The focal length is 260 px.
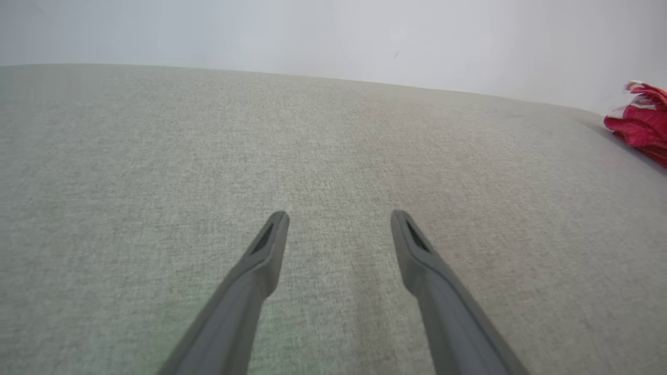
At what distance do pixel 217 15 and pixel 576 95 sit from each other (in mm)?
942

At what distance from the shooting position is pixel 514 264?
0.453 feet

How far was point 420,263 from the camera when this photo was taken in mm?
76

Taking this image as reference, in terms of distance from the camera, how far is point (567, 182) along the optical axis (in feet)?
0.679

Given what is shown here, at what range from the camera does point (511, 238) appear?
151mm

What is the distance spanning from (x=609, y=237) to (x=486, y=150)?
103 millimetres

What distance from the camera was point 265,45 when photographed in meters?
0.453

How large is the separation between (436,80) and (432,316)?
2.006ft

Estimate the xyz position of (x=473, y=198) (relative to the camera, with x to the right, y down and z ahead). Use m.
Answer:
(0.094, 0.013, 0.170)

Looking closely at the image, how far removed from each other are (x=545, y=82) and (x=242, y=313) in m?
0.883

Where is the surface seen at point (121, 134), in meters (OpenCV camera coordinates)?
(-0.139, -0.029, 0.167)

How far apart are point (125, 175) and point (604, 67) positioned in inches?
41.89

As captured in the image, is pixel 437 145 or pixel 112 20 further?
pixel 112 20

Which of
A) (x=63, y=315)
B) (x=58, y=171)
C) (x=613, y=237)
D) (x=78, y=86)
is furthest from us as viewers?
(x=78, y=86)

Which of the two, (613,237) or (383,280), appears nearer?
(383,280)

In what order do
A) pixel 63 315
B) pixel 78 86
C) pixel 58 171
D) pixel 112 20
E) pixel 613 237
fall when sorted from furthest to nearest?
pixel 112 20 → pixel 78 86 → pixel 613 237 → pixel 58 171 → pixel 63 315

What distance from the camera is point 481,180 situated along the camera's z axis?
0.608ft

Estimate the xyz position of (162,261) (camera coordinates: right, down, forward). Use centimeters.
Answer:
(-7.2, 3.6, 10.8)

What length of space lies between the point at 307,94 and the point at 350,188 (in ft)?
0.456

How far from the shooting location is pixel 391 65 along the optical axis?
1.742ft

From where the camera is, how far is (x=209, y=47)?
17.10 inches

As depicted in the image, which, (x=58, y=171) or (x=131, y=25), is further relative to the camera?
(x=131, y=25)

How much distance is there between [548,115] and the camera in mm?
351
